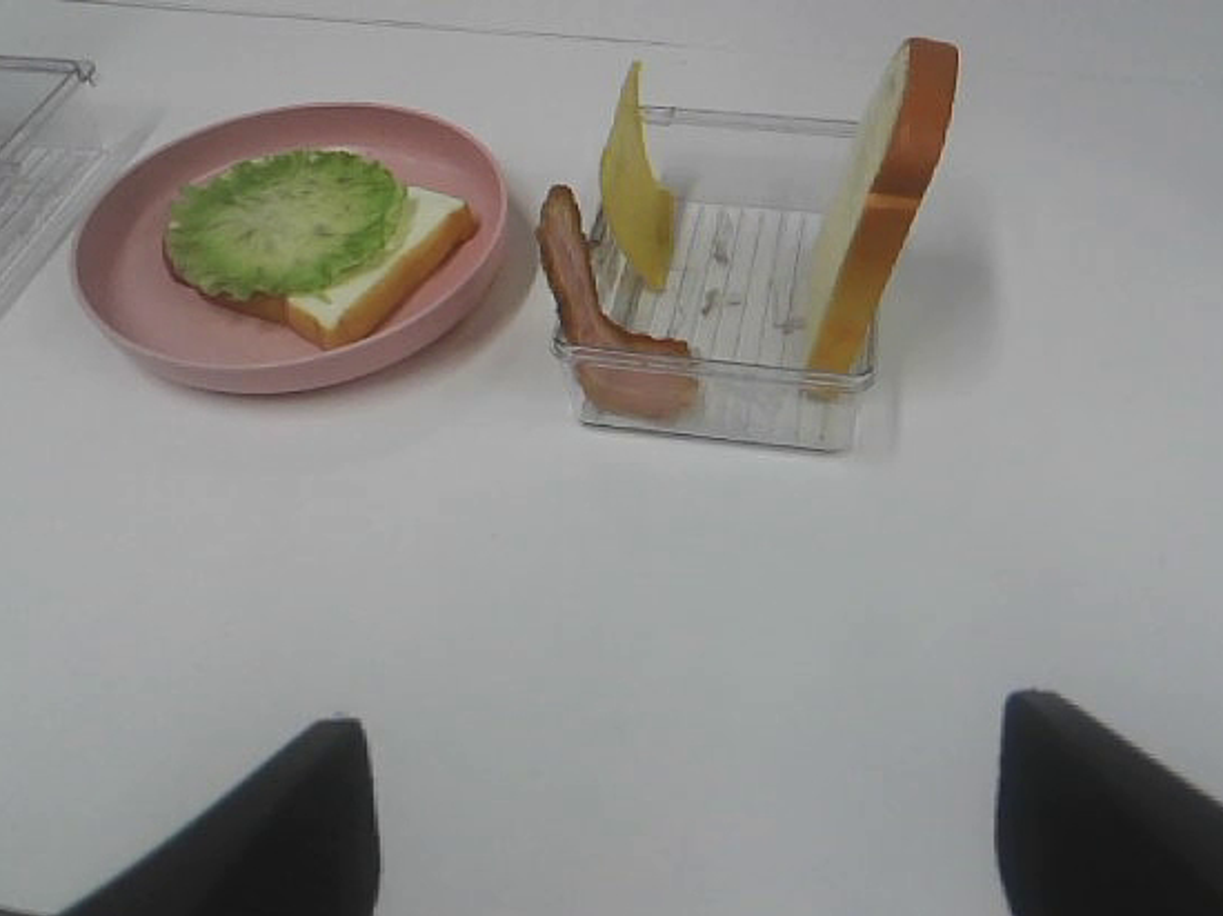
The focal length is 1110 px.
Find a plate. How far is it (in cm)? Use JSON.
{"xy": [196, 343], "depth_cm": 51.5}
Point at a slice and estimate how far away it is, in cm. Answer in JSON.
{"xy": [899, 145], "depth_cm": 41.0}
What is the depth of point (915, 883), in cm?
35.6
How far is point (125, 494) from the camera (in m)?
0.47
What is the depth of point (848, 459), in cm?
47.5
